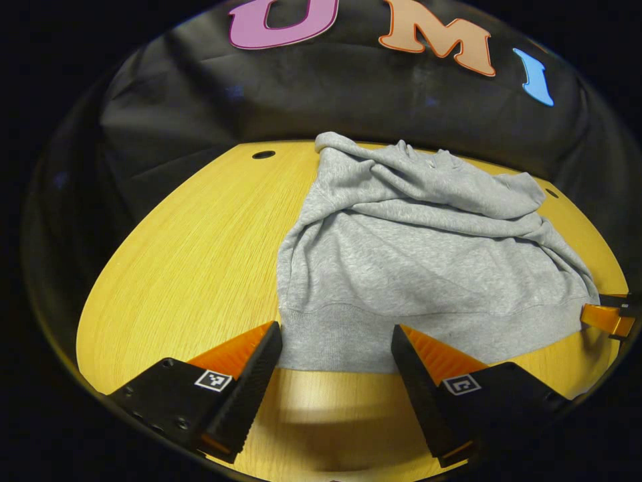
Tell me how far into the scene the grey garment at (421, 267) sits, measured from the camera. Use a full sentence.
In this image, the depth of the grey garment at (421, 267) is roughly 16.7 cm.
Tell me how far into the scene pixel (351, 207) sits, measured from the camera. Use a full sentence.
In this image, the depth of pixel (351, 207) is roughly 22.9 cm.
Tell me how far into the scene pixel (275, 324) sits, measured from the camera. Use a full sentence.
In this image, the depth of pixel (275, 324) is roughly 13.5 cm.
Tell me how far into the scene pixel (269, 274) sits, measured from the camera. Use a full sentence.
In this image, the depth of pixel (269, 274) is roughly 18.7 cm.
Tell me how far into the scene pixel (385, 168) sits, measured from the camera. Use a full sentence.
In this image, the depth of pixel (385, 168) is roughly 23.9 cm.
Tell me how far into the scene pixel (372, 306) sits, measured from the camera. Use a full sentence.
In this image, the depth of pixel (372, 306) is roughly 15.2 cm.
